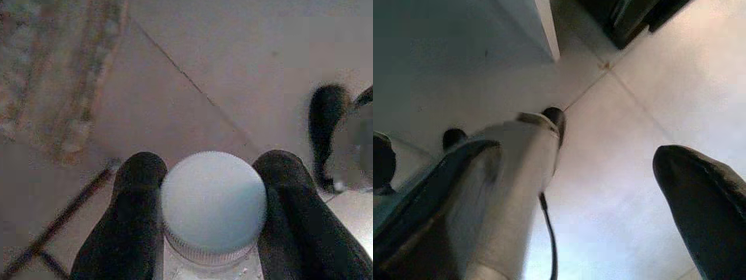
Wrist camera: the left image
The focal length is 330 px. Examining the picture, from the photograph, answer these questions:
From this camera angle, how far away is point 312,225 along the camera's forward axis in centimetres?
6.6

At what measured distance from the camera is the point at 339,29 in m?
0.545

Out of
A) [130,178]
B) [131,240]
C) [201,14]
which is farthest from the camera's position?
[201,14]

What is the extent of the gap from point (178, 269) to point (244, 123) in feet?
1.762

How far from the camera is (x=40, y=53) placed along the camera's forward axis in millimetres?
647

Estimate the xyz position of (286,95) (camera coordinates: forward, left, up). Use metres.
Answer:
(0.584, -0.178, 0.079)

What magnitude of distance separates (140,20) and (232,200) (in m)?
0.585

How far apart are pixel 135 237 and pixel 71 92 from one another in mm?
642

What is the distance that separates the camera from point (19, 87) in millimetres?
673

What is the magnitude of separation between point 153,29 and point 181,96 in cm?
13.1

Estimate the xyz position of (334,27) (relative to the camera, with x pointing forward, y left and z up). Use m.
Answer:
(0.546, -0.244, 0.185)

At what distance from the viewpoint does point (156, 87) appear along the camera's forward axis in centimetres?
62.8

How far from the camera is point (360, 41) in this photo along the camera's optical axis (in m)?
0.543

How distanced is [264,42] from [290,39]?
0.042 m

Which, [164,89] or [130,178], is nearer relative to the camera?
[130,178]

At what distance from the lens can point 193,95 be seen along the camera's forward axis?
2.022ft

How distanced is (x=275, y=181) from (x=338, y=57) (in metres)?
0.548

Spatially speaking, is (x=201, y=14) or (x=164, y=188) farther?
(x=201, y=14)

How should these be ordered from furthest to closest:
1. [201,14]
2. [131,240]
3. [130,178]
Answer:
[201,14] → [130,178] → [131,240]

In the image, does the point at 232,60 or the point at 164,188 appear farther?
the point at 232,60

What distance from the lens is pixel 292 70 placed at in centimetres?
57.3

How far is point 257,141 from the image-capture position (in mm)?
611

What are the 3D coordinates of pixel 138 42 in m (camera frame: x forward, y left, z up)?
(0.615, 0.090, 0.181)
